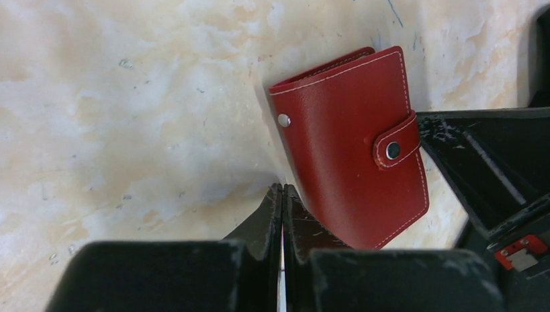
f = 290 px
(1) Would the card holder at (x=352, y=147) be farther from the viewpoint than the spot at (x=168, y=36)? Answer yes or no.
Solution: Yes
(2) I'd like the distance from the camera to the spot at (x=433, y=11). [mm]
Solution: 184 mm
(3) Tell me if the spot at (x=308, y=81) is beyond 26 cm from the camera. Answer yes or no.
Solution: No
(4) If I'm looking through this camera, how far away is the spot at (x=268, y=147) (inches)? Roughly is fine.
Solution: 6 in
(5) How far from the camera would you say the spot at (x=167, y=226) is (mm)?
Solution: 134 mm
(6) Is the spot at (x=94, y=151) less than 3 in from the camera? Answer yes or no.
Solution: No
